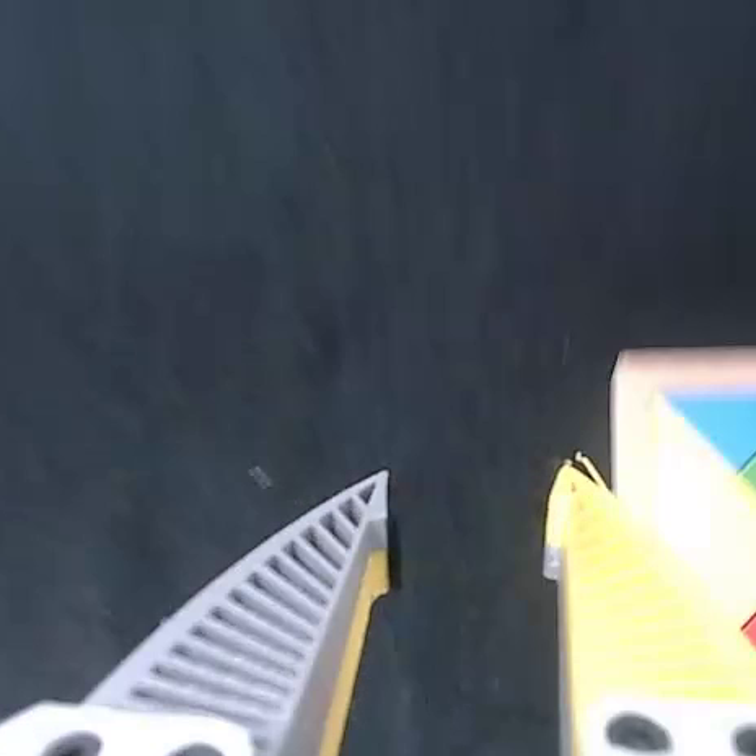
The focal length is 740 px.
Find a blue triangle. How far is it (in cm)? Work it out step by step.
Position in the image: (737, 422)
Opposite edges: (738, 394), (739, 469)
Span in the image = sqrt((739 - 738)^2 + (469 - 394)^2) = 75 px
Physical span ≈ 2.5 cm
Distance from the camera = focal length * physical span / span in the image = 740 * 2.5 / 75 = 24.7 cm
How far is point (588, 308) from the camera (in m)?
0.256
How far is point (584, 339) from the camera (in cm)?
25.5
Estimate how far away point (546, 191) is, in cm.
25.8
